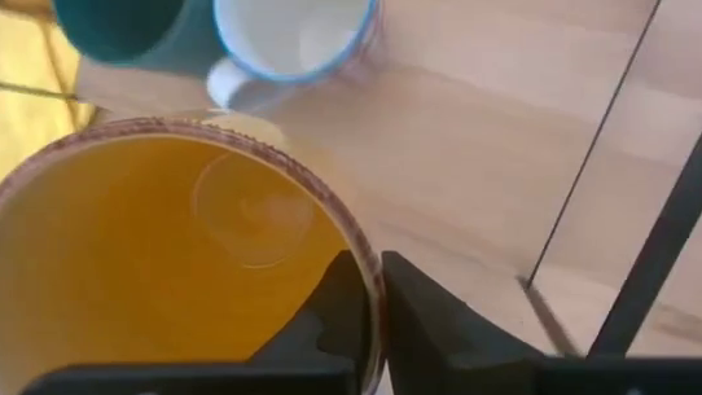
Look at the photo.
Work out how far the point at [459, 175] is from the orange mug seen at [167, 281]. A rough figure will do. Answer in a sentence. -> Measured in 3D, the distance from the point at [459, 175] to the orange mug seen at [167, 281] is 208 mm.
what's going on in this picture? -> a black gripper has hold of the rim of an amber cup above a light wooden surface, with a white mug and a teal cup nearby and something yellow in the corner.
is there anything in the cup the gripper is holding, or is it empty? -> looks empty
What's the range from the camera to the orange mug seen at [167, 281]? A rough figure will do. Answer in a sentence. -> Looking through the camera, the orange mug seen at [167, 281] is about 142 mm away.
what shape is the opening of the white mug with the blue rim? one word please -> round
